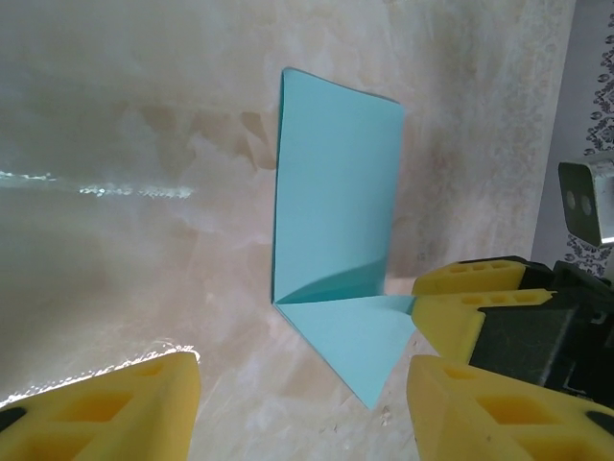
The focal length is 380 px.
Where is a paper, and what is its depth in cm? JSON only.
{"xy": [340, 133], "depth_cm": 17.6}
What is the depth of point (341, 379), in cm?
21.4
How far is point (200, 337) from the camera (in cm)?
13.6
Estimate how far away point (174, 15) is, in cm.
10.9
